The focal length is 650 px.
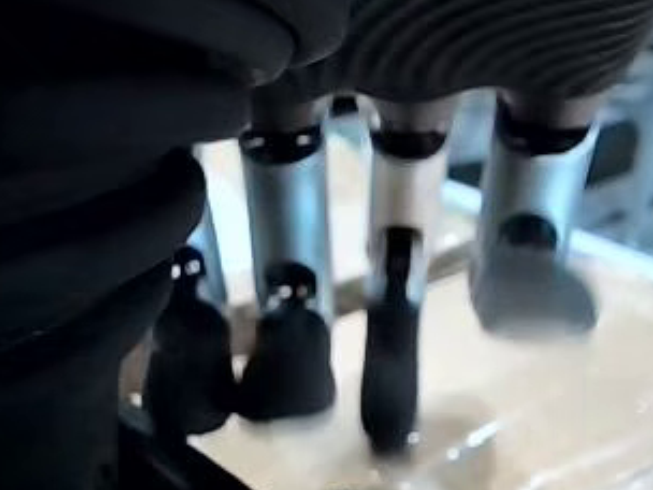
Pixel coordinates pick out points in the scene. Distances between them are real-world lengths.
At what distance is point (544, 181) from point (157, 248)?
7.2 cm

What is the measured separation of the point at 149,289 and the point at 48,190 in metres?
0.021

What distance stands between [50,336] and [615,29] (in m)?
0.071

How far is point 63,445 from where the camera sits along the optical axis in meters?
0.067

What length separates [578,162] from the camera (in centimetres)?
11.4

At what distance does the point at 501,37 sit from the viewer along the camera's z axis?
0.251 feet

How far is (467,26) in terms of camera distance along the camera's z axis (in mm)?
75

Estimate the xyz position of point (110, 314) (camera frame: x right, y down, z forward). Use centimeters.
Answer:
(-2.3, 0.7, 6.7)

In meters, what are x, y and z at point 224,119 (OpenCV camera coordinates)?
(-0.010, -0.012, 0.066)

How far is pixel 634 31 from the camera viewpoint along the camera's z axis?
0.276ft

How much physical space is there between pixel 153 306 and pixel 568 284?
0.077 m

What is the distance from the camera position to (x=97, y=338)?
0.065 metres

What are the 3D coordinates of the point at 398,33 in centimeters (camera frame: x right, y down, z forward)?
(0.8, -2.3, 7.7)

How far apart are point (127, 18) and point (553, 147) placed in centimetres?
7.7

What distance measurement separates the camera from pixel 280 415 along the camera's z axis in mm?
110

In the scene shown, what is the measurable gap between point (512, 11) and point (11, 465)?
71 millimetres

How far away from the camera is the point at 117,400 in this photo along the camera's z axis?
75 millimetres

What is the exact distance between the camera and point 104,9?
50 millimetres
